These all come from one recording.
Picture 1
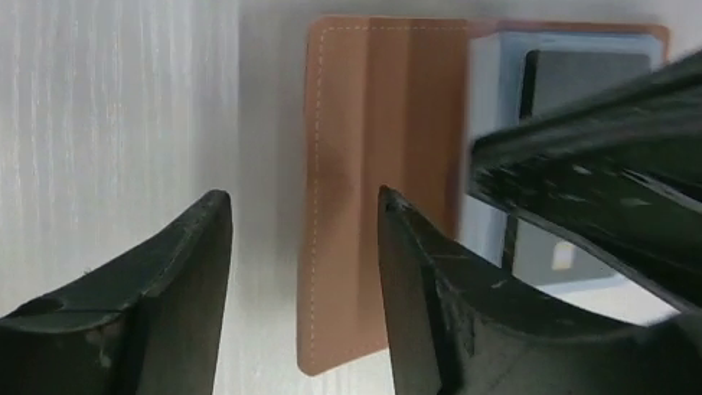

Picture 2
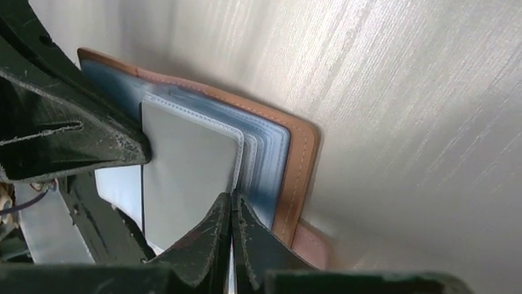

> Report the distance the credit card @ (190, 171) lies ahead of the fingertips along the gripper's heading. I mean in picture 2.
1.5cm
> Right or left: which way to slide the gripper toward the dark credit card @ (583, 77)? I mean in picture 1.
right
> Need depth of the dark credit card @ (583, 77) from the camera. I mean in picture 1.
19.6cm
